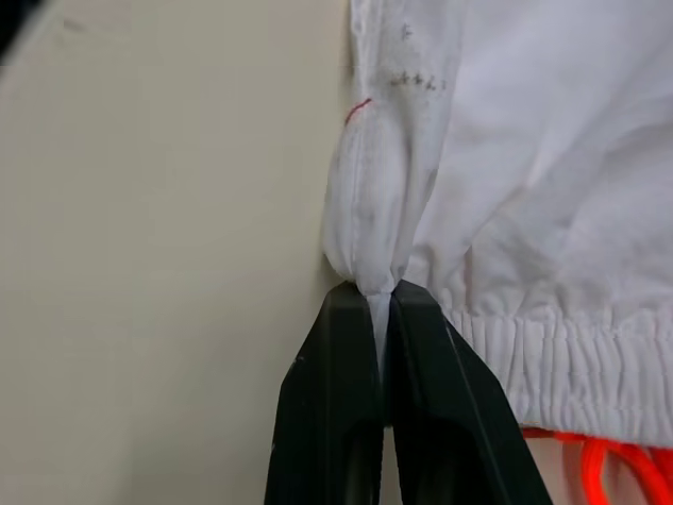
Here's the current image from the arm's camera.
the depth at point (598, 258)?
9.9 centimeters.
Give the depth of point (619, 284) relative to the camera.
9.8 centimeters from the camera.
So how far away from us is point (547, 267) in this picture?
9.6 centimeters or so.
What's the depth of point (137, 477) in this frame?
About 9.3 centimeters.
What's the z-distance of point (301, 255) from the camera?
9.9 centimeters or so.
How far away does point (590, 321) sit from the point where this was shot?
About 9.7 centimeters from the camera.
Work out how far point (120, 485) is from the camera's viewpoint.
Maybe 9.3 centimeters.
